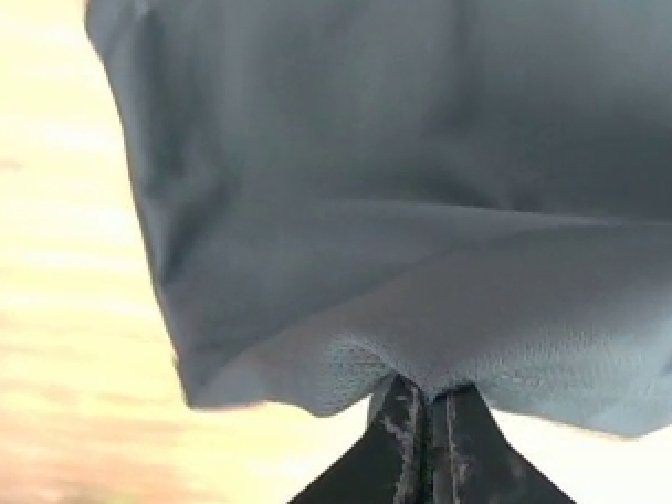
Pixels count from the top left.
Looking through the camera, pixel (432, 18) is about 10.0 in away.
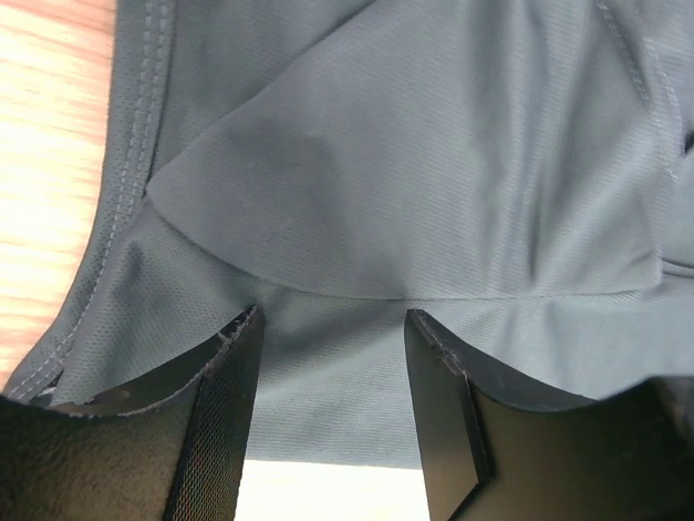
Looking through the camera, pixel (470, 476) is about 3.1 in away.
